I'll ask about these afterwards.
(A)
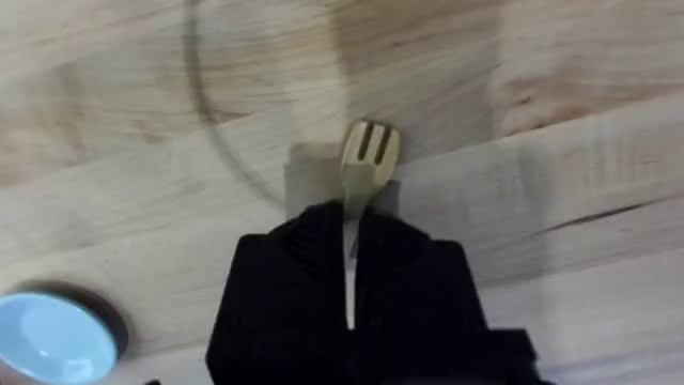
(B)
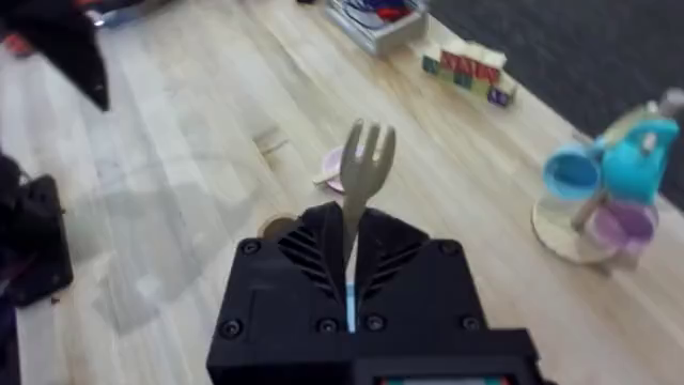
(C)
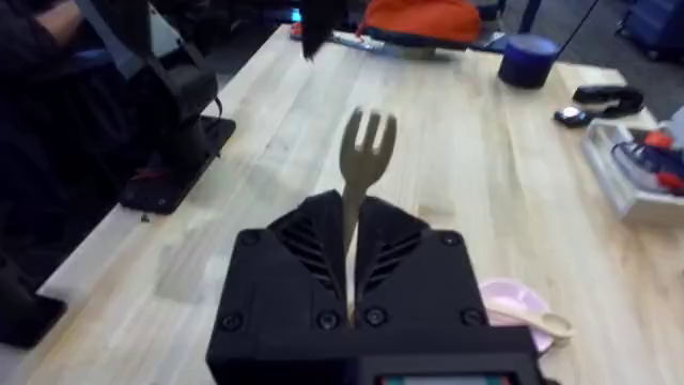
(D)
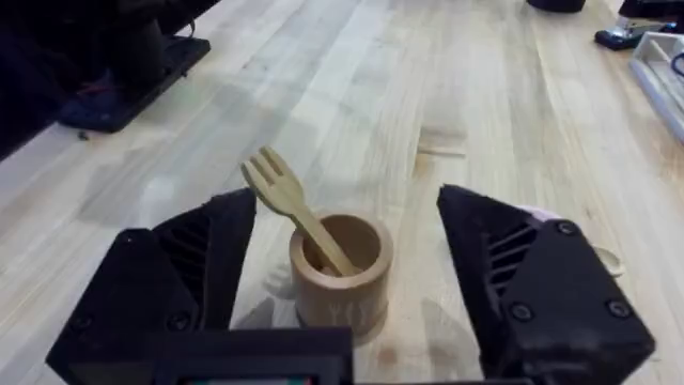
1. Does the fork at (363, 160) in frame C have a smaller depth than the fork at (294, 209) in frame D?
yes
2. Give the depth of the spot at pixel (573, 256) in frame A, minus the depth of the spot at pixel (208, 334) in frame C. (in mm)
-134 mm
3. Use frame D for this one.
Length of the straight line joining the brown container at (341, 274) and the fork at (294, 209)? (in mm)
45 mm
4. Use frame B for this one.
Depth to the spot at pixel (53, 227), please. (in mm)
515 mm
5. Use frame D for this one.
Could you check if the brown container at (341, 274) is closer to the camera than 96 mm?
no
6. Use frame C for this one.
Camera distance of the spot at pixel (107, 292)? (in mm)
381 mm
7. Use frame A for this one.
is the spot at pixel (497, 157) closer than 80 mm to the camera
no
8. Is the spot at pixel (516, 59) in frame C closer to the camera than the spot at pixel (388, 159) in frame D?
no
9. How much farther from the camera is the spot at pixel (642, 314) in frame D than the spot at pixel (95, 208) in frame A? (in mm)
39 mm
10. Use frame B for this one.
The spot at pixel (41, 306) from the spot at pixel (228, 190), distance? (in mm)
264 mm
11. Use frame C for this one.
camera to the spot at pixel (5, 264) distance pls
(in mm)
322 mm
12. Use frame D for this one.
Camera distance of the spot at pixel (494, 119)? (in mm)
422 mm
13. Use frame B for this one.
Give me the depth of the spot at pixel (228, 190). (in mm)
553 mm
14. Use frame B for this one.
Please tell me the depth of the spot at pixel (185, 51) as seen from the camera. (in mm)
732 mm
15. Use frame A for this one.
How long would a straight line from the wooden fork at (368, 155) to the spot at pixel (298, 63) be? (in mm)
53 mm
